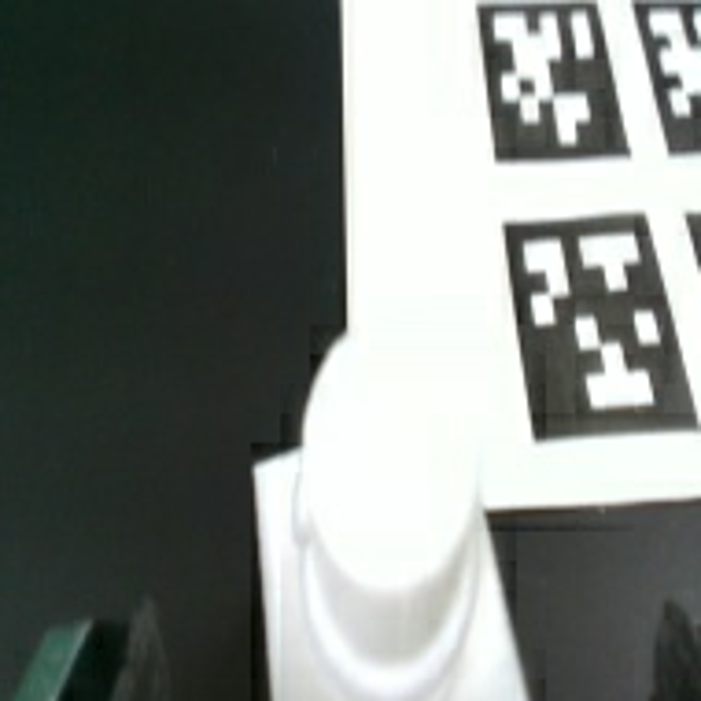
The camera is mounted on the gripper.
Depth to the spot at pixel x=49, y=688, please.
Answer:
7.2 centimeters
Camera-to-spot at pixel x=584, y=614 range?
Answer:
14.8 centimeters
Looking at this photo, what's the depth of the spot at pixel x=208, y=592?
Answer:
15.3 centimeters
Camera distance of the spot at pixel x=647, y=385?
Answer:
16.9 centimeters
